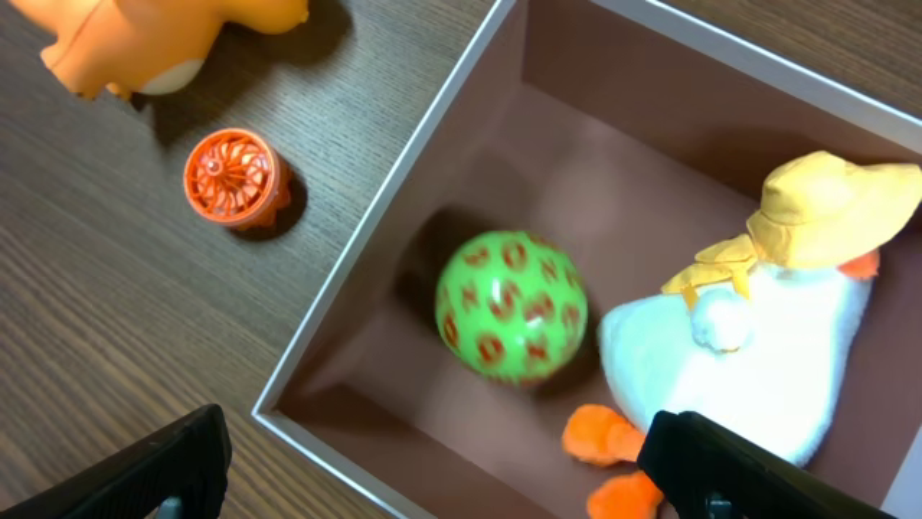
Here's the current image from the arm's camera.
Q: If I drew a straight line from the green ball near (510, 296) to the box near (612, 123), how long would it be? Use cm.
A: 12.6 cm
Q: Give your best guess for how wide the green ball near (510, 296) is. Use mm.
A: 61 mm
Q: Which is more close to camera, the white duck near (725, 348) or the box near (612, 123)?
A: the white duck
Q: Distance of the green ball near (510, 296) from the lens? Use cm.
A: 17.7 cm
